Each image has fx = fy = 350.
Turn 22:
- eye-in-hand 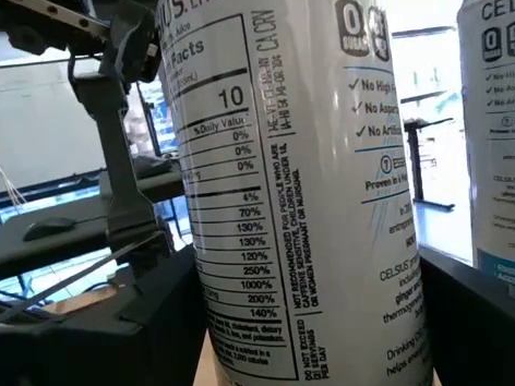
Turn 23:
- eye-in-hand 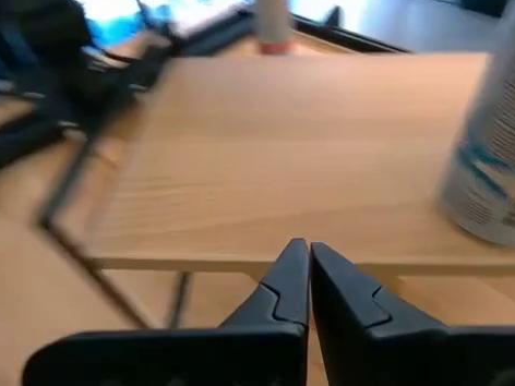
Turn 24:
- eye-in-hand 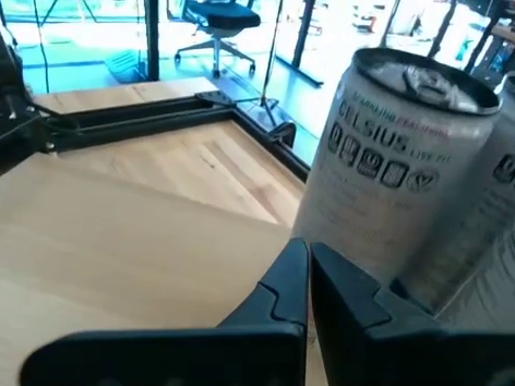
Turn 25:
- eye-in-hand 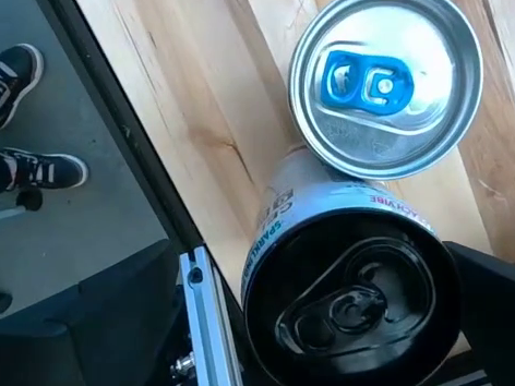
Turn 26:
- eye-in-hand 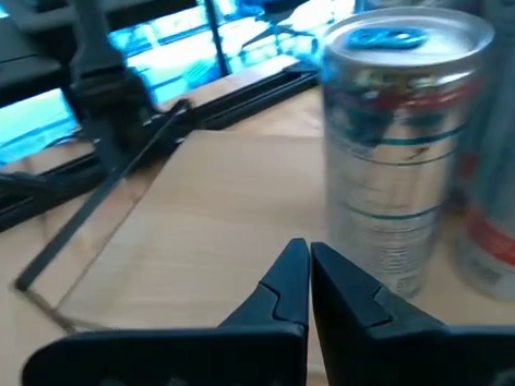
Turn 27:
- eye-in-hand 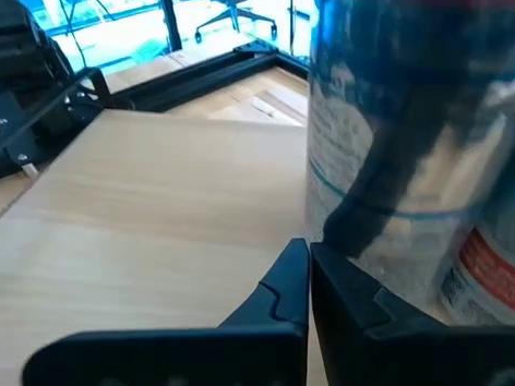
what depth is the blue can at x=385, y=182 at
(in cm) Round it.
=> Around 9 centimeters
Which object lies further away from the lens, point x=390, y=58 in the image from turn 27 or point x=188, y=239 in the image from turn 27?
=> Point x=188, y=239 in the image from turn 27
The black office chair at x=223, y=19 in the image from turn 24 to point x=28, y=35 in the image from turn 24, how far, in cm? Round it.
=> Around 149 centimeters
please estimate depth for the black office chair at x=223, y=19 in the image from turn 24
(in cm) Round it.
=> Around 270 centimeters
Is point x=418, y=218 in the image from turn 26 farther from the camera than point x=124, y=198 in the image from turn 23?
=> No
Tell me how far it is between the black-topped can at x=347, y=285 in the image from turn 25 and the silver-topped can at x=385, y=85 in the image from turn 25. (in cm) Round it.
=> Around 5 centimeters
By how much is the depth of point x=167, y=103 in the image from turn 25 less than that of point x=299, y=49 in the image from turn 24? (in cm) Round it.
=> 304 centimeters
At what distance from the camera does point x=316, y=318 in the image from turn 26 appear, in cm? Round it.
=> Around 9 centimeters
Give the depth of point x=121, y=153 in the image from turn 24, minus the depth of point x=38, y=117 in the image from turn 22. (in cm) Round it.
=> -214 centimeters
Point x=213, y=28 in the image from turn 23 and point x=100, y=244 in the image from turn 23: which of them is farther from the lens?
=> Point x=213, y=28 in the image from turn 23
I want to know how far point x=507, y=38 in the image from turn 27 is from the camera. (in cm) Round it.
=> Around 6 centimeters
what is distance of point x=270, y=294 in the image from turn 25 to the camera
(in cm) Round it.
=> Around 9 centimeters
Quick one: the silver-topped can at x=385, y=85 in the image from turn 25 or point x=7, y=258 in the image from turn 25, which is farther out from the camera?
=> Point x=7, y=258 in the image from turn 25
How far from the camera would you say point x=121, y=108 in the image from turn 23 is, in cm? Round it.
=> Around 52 centimeters
